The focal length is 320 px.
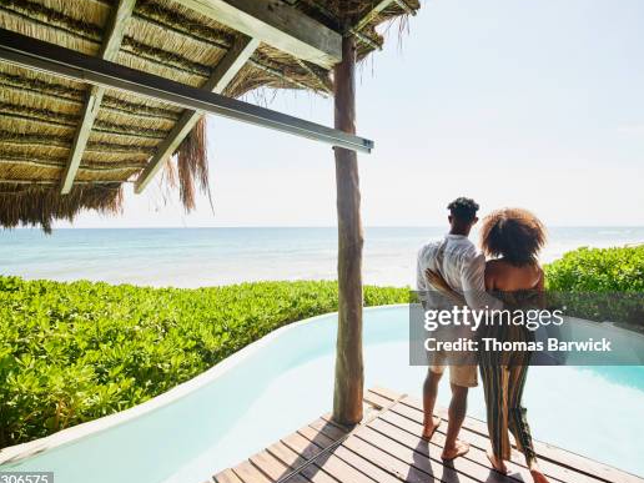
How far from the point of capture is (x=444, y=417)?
122 inches

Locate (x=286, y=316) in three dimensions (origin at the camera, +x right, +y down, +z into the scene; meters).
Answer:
(-0.72, 1.56, 6.77)

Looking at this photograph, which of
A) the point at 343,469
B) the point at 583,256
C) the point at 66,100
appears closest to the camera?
the point at 343,469

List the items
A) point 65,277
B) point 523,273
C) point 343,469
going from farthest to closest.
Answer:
point 65,277, point 343,469, point 523,273

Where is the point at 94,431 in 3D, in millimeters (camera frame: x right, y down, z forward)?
(-1920, 1611, 2854)

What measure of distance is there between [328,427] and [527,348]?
78.6 inches

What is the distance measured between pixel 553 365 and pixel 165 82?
7336 mm

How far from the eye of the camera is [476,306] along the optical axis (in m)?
2.15

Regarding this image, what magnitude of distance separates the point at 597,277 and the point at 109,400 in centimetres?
813

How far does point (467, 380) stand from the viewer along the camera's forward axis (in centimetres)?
232

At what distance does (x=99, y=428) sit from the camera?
2888 mm

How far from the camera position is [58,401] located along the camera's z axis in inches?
112

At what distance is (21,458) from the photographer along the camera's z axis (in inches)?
98.9

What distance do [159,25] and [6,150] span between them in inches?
84.4

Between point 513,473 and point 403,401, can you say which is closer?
point 513,473

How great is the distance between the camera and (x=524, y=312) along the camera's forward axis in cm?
214

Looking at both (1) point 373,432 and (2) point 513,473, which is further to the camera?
(1) point 373,432

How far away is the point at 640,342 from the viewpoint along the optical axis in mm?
5066

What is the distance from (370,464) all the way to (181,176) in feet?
11.9

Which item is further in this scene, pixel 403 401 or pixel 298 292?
pixel 298 292

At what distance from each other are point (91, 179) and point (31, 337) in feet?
6.11

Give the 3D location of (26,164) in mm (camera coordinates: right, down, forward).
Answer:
(-3044, -801, 3548)

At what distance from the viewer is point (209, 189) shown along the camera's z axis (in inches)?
156
